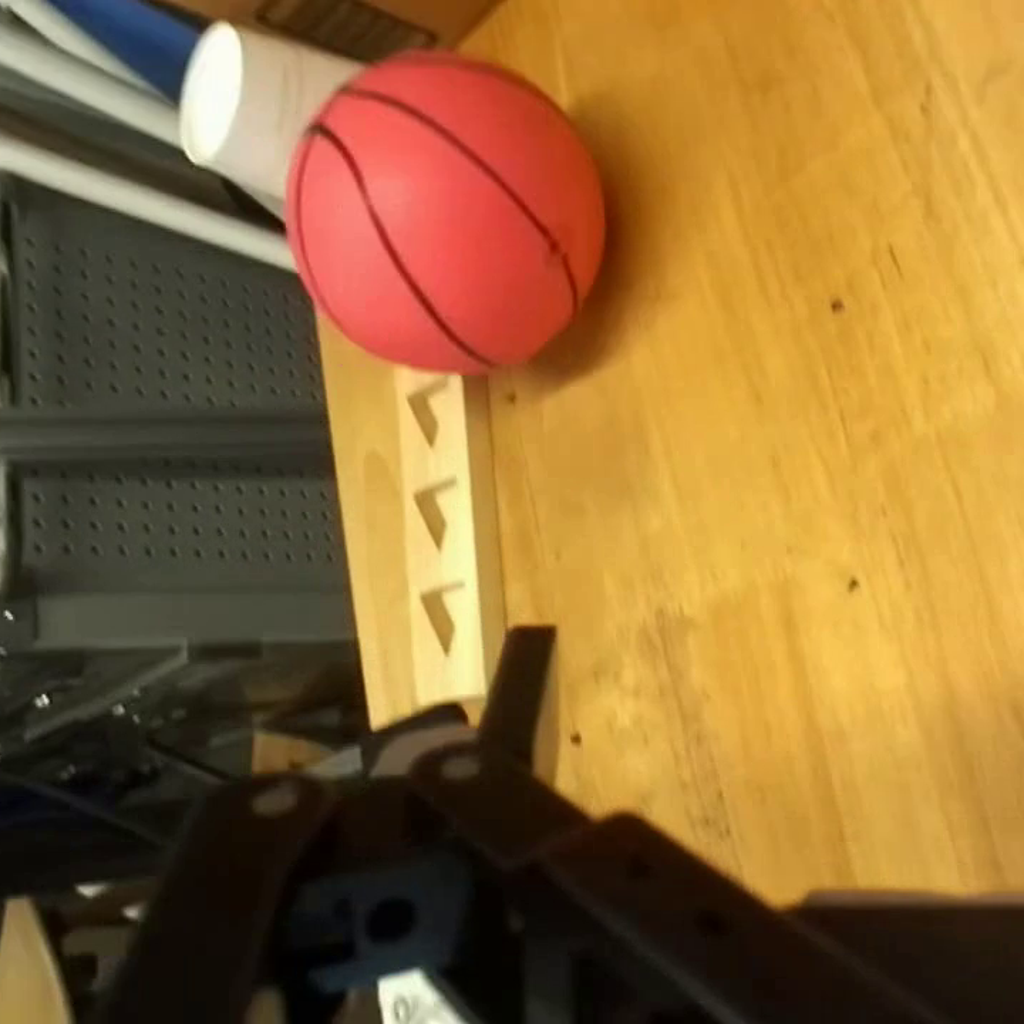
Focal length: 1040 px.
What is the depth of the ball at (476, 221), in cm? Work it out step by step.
Real span ≈ 11.1 cm
Edge pixels: (291, 172), (600, 255)
Span in pixels = √((600 − 291)² + (255 − 172)²) = 320 px
Distance from the camera = focal length × real span ÷ span in pixels = 1040 × 11.1 ÷ 320 = 36.1 cm
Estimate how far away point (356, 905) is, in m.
0.11
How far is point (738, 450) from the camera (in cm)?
36.7
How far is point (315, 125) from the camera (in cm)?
35.9
